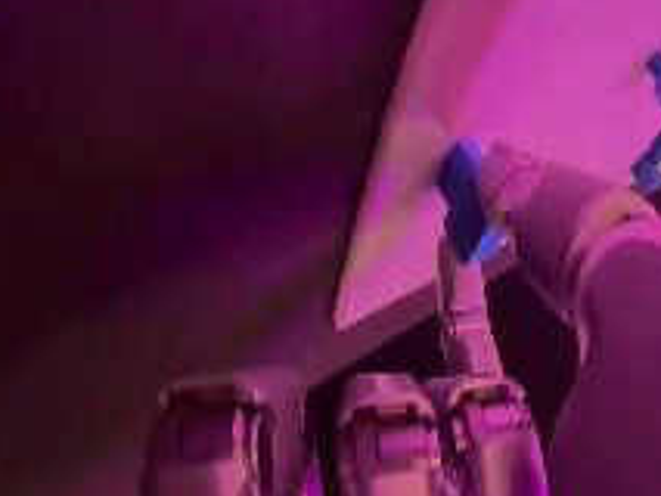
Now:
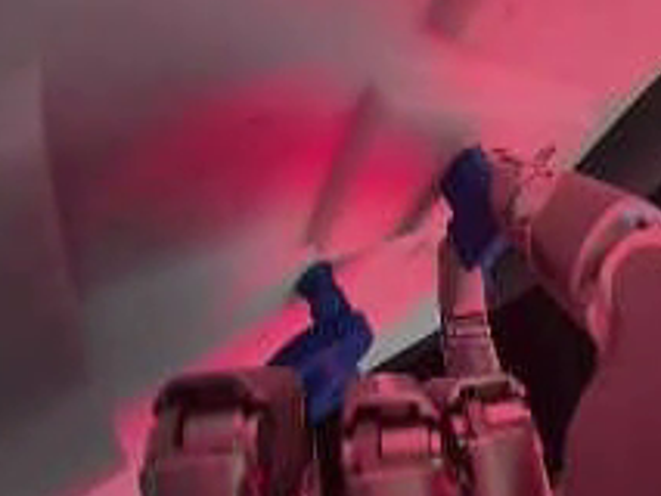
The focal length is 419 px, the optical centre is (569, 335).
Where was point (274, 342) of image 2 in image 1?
out of view
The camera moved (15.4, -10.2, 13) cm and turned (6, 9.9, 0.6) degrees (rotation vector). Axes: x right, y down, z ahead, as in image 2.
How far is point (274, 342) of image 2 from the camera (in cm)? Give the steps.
In image 1: out of view, so can't triangulate
Estimated depth ~ 14.3 cm
